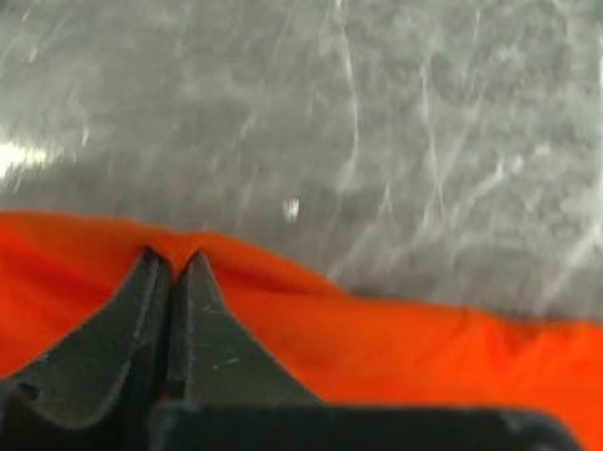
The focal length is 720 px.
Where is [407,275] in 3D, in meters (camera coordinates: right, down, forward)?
(0.042, 0.020, 0.301)

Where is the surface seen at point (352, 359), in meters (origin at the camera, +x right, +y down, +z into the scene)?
(0.020, 0.055, 0.304)

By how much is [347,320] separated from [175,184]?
9.0 cm

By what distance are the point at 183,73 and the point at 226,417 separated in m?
0.24

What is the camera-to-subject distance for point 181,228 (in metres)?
0.27

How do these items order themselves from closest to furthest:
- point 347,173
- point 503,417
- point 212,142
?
point 503,417 → point 212,142 → point 347,173

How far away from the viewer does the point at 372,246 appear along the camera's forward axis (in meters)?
0.29

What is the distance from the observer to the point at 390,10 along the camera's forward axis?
0.29 metres

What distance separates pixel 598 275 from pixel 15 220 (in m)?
0.25

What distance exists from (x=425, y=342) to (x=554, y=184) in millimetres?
89

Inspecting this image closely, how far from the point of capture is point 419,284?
0.30 m

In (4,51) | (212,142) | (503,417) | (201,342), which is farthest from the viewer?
(212,142)

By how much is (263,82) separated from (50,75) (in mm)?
81

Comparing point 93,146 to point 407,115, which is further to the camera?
point 407,115

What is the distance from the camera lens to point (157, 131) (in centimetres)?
26.0

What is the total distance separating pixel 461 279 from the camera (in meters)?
0.31

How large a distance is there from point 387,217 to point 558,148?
0.09 meters

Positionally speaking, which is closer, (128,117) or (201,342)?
(201,342)

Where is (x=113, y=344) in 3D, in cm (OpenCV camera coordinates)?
(-2.5, 1.6, 9.2)

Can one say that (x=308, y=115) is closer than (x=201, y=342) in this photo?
No

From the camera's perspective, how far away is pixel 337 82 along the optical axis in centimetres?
28.6

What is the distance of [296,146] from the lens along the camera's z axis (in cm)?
28.0

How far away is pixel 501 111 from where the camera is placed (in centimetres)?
31.5
